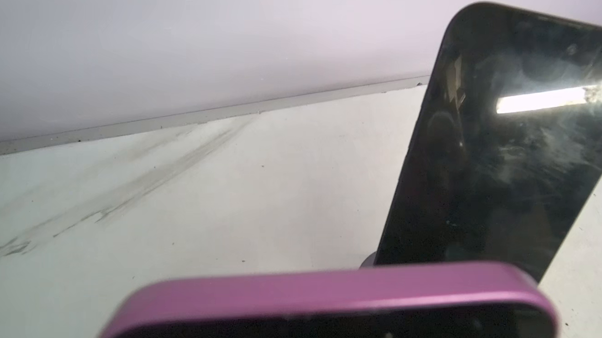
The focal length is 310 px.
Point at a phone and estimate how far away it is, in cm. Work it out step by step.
Pixel: (540, 84)
Opposite edges: (417, 122), (598, 178)
Apparent size = √((598 − 417)² + (178 − 122)²) = 189 px
True size ≈ 7.1 cm
Distance from the camera = focal length × true size / apparent size = 310 × 7.1 / 189 = 11.6 cm
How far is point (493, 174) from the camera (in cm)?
12.5
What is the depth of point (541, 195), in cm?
12.3
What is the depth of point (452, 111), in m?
0.122
